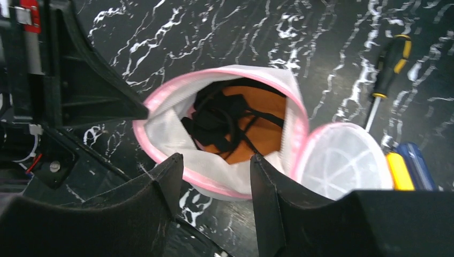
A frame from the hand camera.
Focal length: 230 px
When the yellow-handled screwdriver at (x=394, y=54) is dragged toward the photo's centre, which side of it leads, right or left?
Left.
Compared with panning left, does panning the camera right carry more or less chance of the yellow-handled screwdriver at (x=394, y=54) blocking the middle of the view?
More.
